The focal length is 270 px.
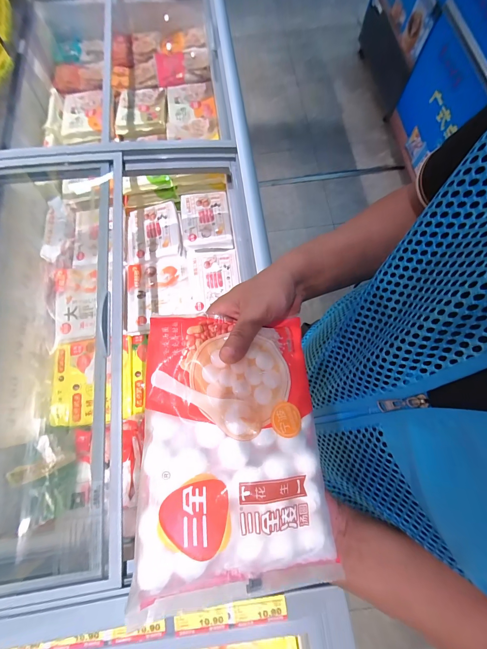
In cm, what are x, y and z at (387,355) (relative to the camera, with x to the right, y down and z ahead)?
(11.8, 2.6, 22.5)

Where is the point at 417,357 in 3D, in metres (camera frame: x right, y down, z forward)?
(0.131, 0.025, 0.207)

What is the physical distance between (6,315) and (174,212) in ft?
2.056

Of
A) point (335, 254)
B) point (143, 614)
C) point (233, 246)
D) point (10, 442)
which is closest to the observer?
point (143, 614)

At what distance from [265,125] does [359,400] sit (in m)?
2.135

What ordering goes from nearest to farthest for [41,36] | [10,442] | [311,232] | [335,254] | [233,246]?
[335,254]
[10,442]
[233,246]
[41,36]
[311,232]

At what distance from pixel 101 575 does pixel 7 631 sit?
142 millimetres

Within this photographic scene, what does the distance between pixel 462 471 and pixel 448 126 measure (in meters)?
1.818

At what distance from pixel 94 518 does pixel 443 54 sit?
221.4cm

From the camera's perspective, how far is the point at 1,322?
28.22 inches

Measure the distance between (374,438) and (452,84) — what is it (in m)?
1.853

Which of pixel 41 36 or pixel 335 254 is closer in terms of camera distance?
pixel 335 254

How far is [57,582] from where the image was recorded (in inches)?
18.23

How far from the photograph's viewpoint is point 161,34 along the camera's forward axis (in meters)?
1.206

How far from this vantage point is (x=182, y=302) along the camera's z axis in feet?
3.113

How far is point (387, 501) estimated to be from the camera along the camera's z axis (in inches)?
10.17

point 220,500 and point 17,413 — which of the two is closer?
point 220,500

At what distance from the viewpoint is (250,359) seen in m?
0.263

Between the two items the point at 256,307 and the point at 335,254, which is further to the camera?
the point at 335,254

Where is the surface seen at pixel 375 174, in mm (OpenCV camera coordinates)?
(848, -967, 1761)

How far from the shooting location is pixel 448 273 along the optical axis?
0.638 feet

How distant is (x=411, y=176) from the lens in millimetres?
1765

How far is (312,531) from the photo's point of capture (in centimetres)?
23.1
